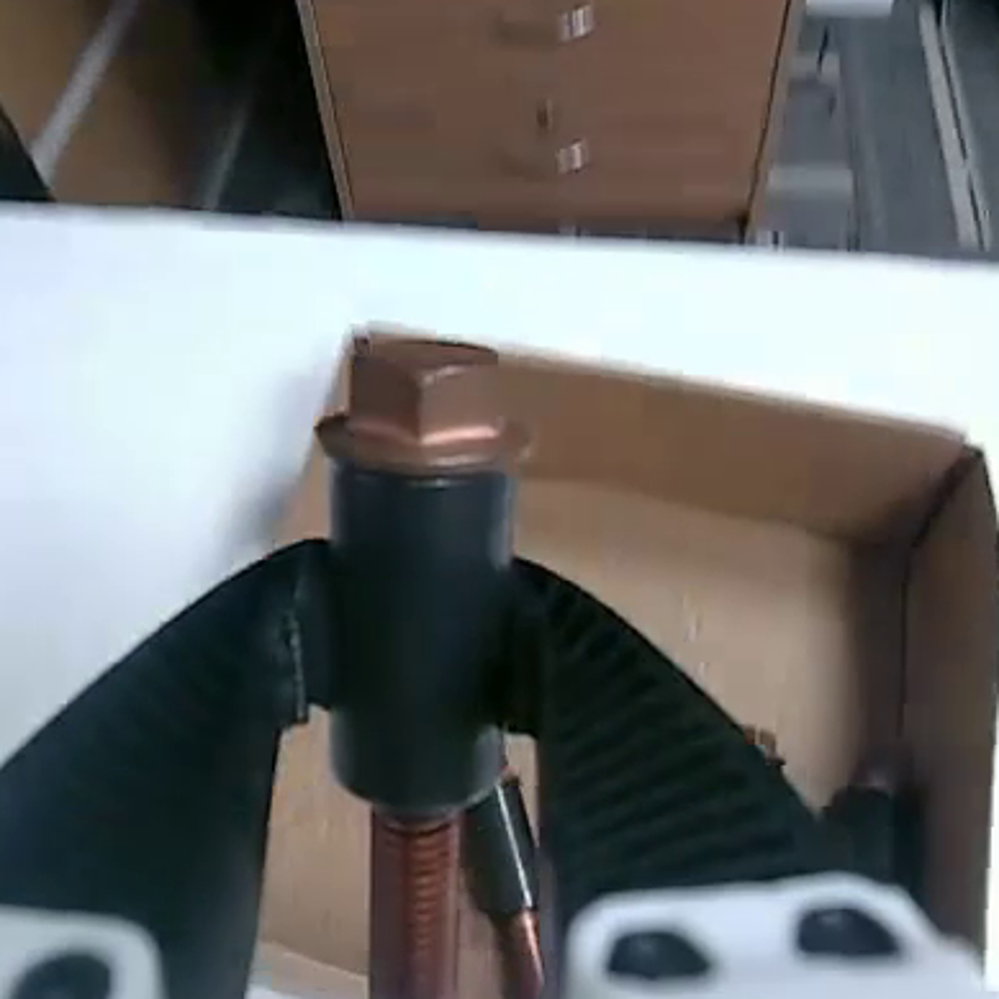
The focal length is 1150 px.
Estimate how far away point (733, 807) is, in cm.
9.4
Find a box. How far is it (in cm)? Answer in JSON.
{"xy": [805, 550], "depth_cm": 39.5}
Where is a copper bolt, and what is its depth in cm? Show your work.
Pixel: (417, 851)
Endpoints: (372, 921), (459, 923)
Apparent span = sqrt((459 - 372)^2 + (923 - 921)^2) = 87 px
Real span ≈ 1.1 cm
Depth = focal length * real span / apparent span = 1150 * 1.1 / 87 = 14.5 cm
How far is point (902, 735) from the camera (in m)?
0.35
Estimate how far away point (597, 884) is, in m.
0.09
